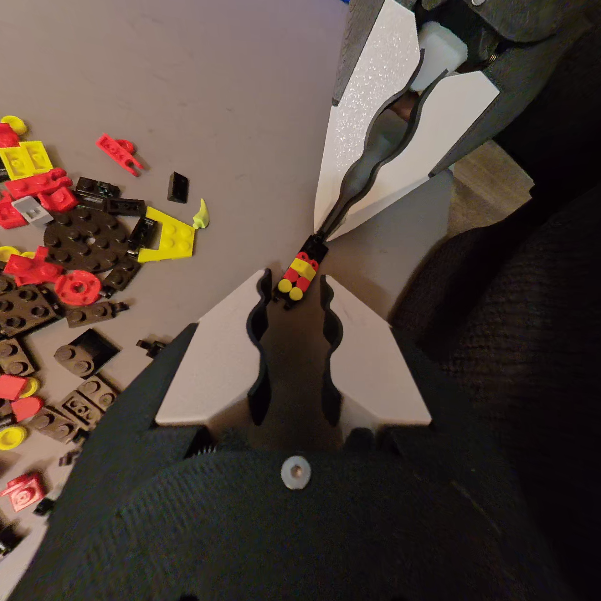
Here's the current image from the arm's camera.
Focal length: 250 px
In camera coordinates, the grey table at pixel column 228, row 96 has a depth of 6.8 in.
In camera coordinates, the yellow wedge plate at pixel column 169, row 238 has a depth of 5.2 in.
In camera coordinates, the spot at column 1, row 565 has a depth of 3.5 in.
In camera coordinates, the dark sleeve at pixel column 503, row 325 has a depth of 5.0 in.
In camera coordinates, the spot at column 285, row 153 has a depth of 7.1 in.
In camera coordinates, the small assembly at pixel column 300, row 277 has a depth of 6.0 in.
